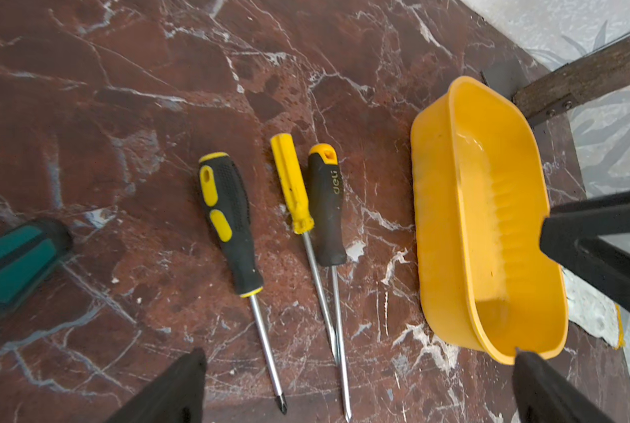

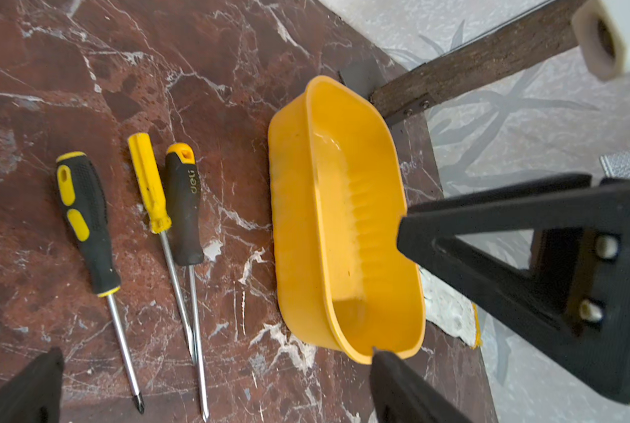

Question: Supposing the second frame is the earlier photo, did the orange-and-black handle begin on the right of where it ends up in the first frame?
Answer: no

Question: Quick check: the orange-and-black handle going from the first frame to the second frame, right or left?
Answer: left

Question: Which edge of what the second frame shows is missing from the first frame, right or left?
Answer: right

